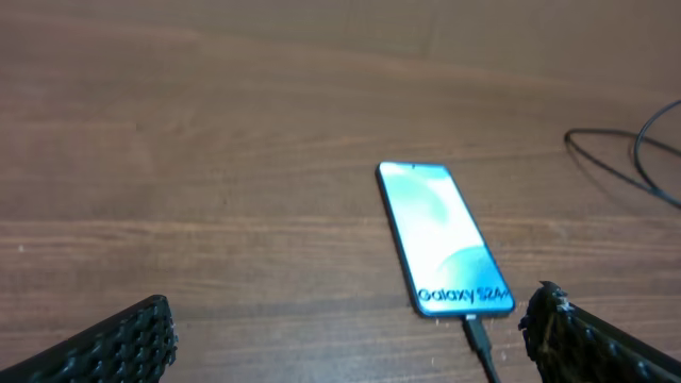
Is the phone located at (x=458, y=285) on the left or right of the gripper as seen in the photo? right
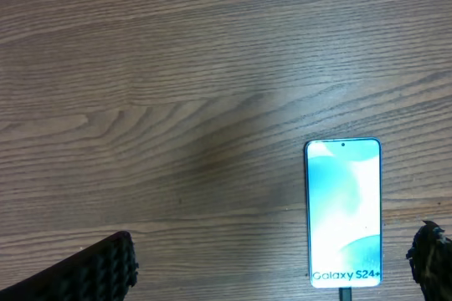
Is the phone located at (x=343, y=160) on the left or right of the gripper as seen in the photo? right
